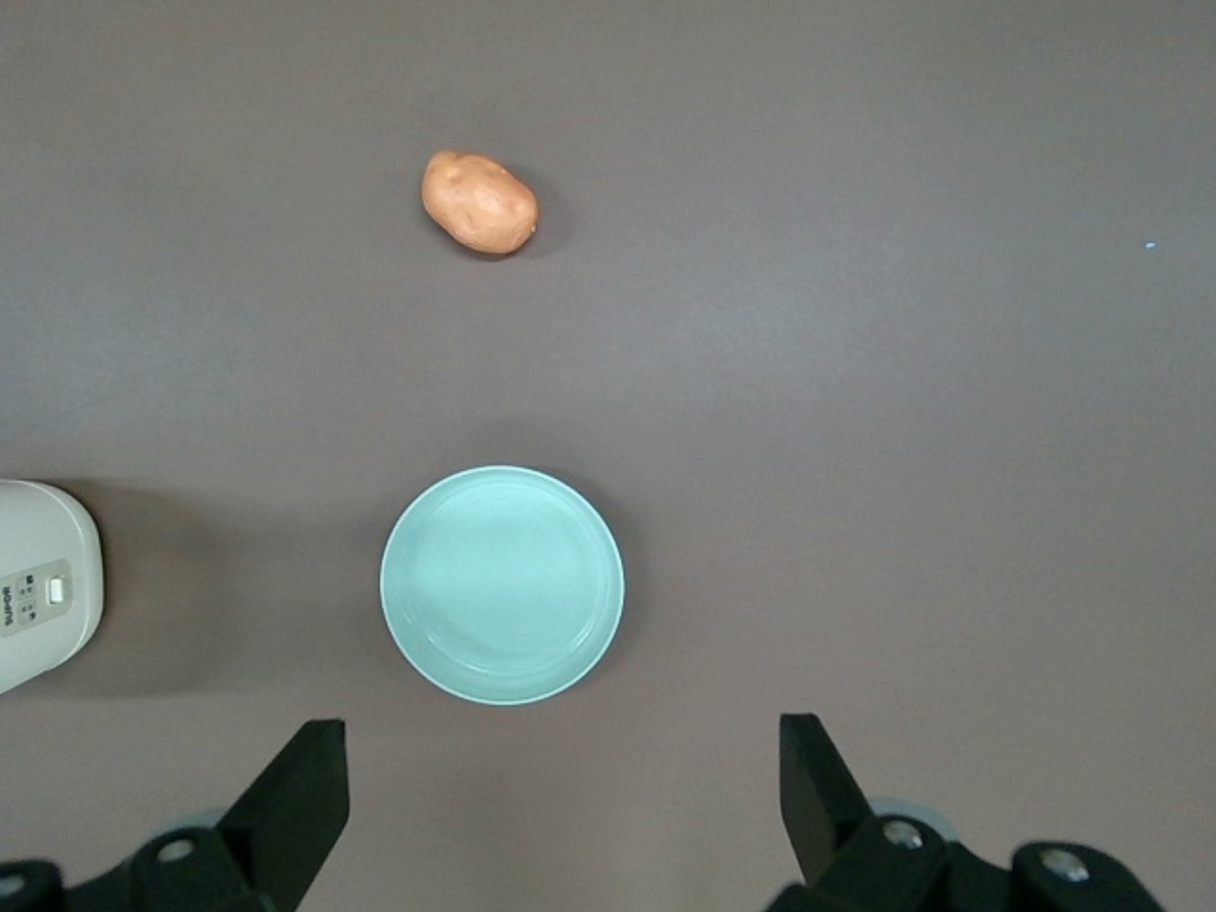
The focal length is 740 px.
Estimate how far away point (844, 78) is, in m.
0.588
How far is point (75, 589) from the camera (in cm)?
57.0
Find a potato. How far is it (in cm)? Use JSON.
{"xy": [479, 204], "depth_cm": 54.6}
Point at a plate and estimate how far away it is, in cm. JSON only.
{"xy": [502, 586], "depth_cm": 61.5}
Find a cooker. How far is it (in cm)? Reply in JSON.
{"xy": [38, 580], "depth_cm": 53.6}
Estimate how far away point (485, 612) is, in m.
0.616
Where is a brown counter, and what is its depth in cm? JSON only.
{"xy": [912, 380], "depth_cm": 60.8}
